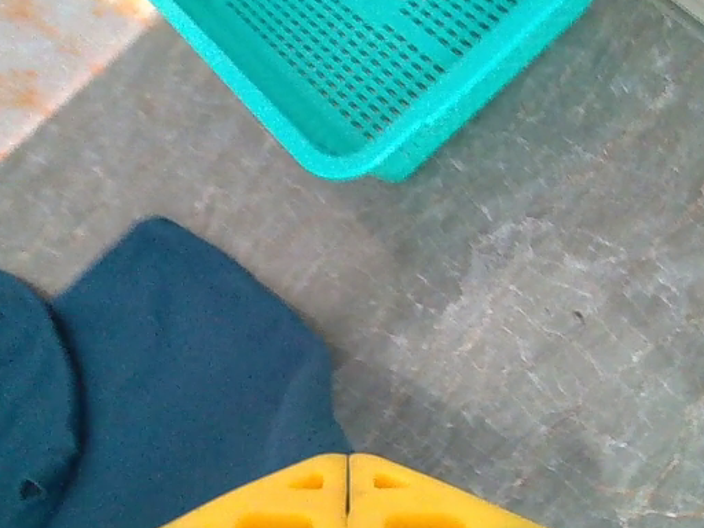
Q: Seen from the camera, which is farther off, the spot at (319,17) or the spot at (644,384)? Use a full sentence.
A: Of the spot at (319,17) and the spot at (644,384), the more distant from the viewpoint is the spot at (319,17).
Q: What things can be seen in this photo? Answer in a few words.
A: A basket, dark blue cloth, yellow gripper fingers and a grey surface
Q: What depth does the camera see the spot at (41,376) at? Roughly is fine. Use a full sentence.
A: The distance from the camera to the spot at (41,376) comes out to 18 in.
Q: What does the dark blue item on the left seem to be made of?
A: It seems to be made of soft fabric.
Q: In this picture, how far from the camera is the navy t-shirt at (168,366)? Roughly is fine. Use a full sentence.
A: The distance between the lens and the navy t-shirt at (168,366) is 17 in.
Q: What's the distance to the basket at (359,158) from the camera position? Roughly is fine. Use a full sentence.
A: The basket at (359,158) sits 11 in from the camera.
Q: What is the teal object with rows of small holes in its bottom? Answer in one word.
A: Basket
